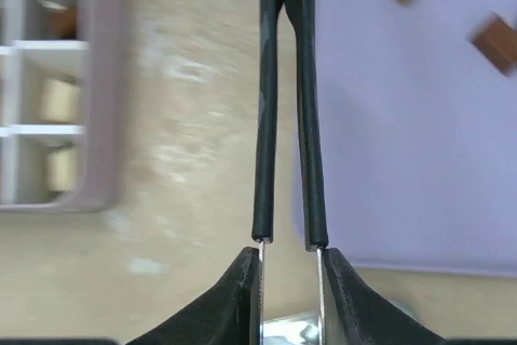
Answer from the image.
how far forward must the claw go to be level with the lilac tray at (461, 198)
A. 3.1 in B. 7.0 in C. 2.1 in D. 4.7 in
D.
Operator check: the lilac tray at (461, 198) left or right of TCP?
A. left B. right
B.
